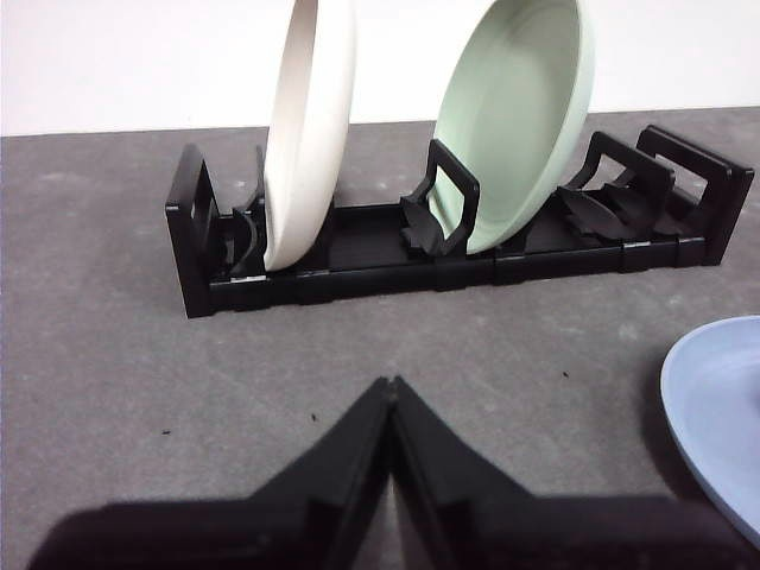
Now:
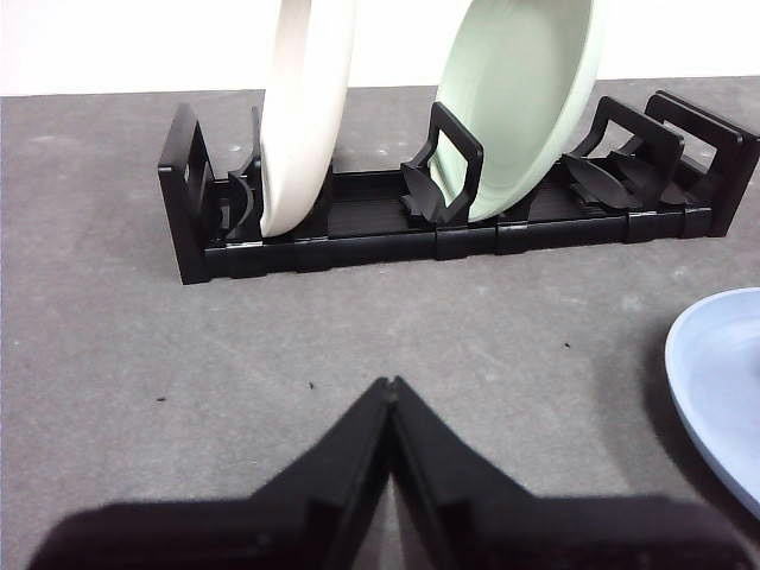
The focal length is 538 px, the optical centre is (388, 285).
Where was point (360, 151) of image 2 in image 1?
[361, 185]
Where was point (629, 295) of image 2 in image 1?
[626, 324]
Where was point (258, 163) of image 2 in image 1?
[261, 200]
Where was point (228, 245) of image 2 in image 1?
[232, 279]
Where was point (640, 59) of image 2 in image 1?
[633, 93]
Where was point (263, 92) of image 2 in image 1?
[266, 129]
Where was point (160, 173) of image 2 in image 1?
[168, 211]
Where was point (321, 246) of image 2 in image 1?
[322, 279]
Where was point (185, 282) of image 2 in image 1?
[190, 315]
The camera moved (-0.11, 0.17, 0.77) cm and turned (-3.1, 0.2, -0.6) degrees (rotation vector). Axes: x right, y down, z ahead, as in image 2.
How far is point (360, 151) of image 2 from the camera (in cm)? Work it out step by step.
In image 1: (361, 185)
Lens distortion: small
With the camera's turn undone = (361, 185) rotated by (3.1, -0.2, 0.6) degrees = (360, 154)
Parallax in y = 154 - 151 = 3 px, too small to triangulate
Depth by eye ≈ 54.8 cm
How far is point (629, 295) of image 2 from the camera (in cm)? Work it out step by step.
In image 1: (626, 324)
Lens distortion: small
With the camera's turn undone = (626, 324) rotated by (3.1, -0.2, 0.6) degrees = (623, 297)
Parallax in x = 623 - 629 = -6 px, too small to triangulate
Depth by eye ≈ 35.6 cm
